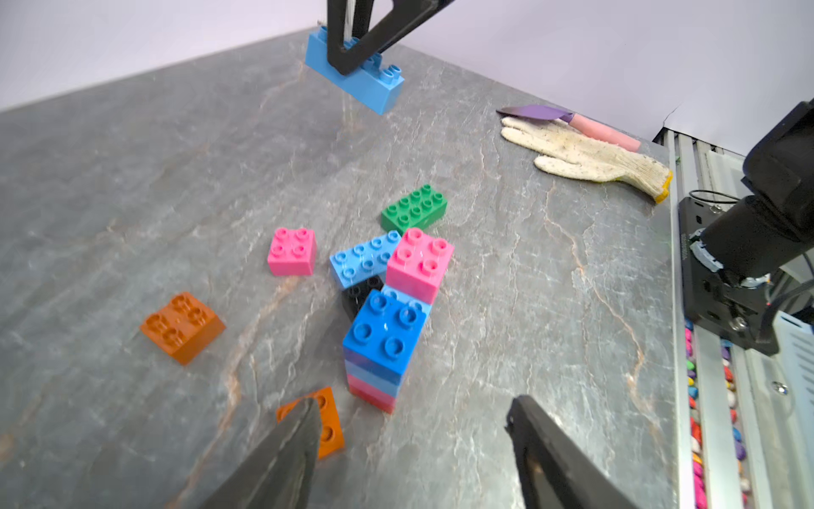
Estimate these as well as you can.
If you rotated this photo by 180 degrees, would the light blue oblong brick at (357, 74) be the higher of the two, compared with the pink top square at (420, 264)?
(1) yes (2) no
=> 2
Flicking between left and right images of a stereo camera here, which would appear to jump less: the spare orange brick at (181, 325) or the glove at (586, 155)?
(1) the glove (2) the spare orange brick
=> 1
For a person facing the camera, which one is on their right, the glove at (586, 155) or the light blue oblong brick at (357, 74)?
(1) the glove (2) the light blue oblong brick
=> 2
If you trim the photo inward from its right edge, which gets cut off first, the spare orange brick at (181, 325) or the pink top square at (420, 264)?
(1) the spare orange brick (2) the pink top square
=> 2
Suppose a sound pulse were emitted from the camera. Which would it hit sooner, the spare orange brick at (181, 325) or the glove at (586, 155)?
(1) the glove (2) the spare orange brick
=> 2
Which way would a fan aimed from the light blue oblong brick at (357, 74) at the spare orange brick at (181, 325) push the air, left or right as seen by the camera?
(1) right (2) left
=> 2
